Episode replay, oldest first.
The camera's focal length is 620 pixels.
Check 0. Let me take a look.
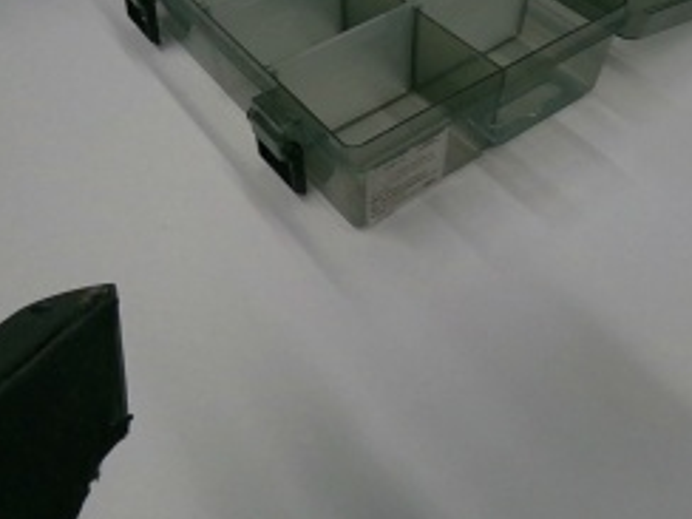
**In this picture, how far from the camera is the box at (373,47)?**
Estimated at 23 centimeters.

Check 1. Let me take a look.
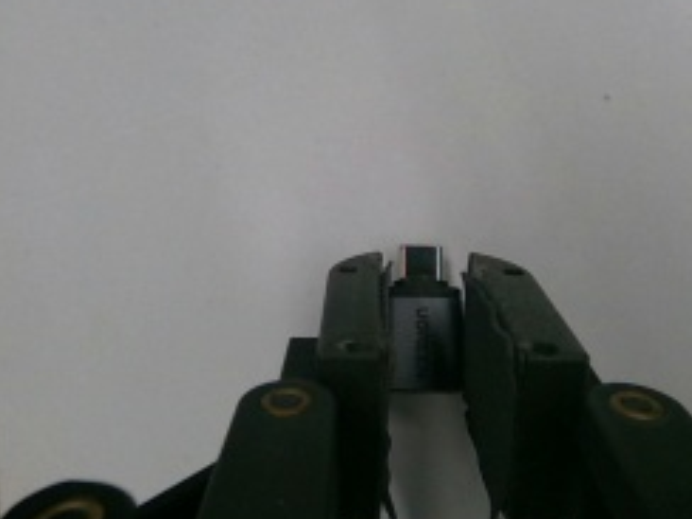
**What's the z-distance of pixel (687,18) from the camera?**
Maybe 13 centimeters.

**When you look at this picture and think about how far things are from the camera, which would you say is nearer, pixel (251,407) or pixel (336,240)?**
Pixel (251,407) is the nearer one.

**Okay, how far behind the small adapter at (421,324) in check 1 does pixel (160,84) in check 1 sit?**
Estimated 4 centimeters.

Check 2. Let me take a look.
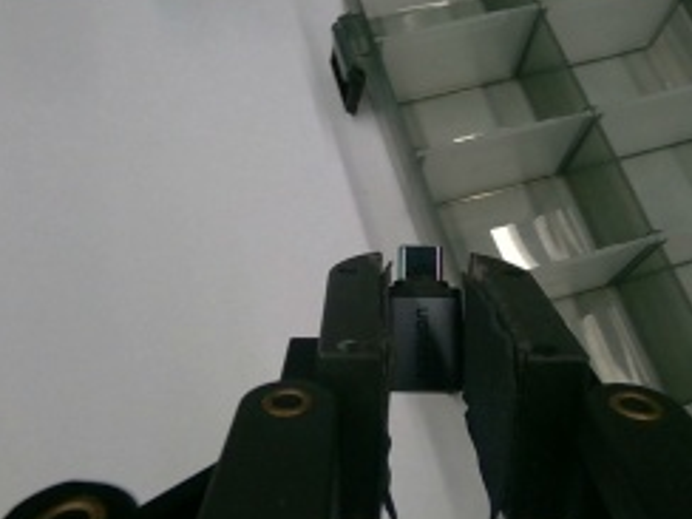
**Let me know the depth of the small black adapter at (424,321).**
It's 9 centimeters away.

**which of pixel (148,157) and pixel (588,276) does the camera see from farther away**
Pixel (148,157) is the farther one.

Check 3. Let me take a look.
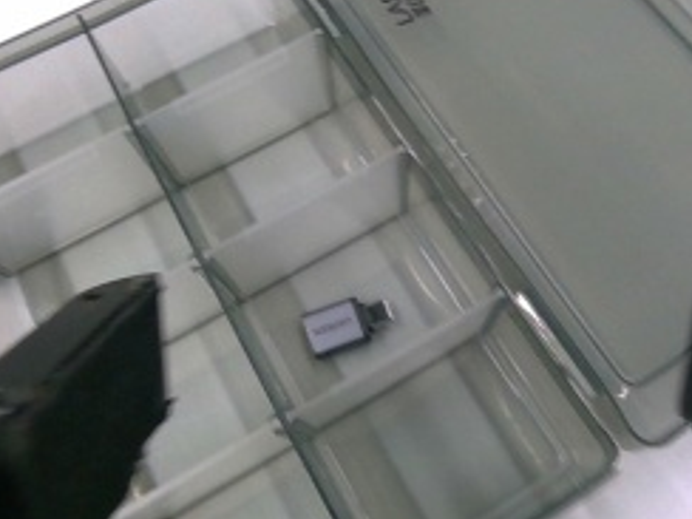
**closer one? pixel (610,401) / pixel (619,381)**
Pretty sure it's pixel (610,401).

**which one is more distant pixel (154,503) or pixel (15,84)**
Pixel (15,84) is further away.

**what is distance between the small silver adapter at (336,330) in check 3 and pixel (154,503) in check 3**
Looks like 7 centimeters.

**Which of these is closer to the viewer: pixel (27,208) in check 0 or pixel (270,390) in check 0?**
Pixel (270,390) in check 0 is the nearer one.

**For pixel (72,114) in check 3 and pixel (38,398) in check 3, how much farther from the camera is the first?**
Roughly 16 centimeters farther from the camera.

